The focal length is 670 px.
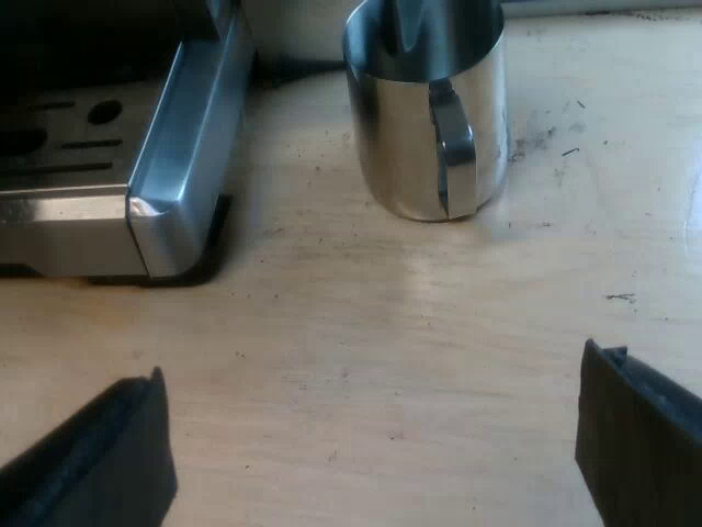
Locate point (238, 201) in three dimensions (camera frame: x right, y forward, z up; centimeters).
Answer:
(-6.9, 38.1, 4.2)

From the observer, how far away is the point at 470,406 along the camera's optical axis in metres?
0.285

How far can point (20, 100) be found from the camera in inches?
14.64

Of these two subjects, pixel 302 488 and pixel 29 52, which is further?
pixel 29 52

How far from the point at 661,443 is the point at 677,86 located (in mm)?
347

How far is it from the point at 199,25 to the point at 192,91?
45 mm

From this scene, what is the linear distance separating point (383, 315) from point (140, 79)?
0.185 metres

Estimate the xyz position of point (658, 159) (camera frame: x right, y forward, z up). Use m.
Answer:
(0.153, 0.347, 0.059)

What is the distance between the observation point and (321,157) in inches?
15.35

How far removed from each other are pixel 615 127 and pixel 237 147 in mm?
217

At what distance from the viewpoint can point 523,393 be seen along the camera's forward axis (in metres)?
0.284

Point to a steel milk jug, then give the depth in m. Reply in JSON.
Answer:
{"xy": [428, 122], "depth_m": 0.288}

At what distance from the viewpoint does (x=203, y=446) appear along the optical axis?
0.294m

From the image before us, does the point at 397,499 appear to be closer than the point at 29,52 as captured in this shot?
Yes

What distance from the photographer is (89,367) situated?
12.95 inches

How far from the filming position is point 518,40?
0.421 meters

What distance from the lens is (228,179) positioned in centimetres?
39.2
